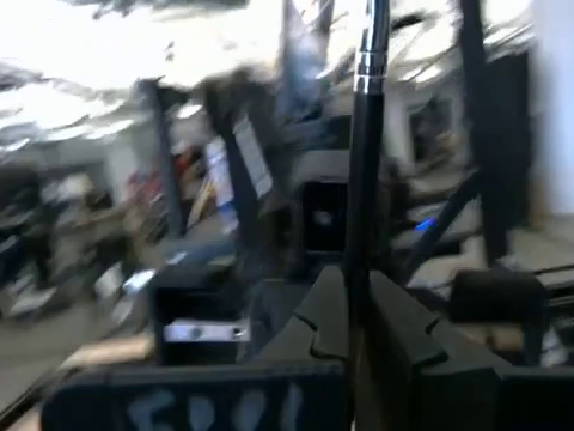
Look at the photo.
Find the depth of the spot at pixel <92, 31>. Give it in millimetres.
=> Around 3882 millimetres
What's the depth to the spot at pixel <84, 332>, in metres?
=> Around 3.225 metres
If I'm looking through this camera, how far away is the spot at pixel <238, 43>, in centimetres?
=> Around 389.4 centimetres
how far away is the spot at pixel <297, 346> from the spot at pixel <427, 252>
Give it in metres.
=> Around 0.512 metres
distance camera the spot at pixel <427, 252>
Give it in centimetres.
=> Around 53.5 centimetres
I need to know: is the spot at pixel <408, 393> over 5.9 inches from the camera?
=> Nope
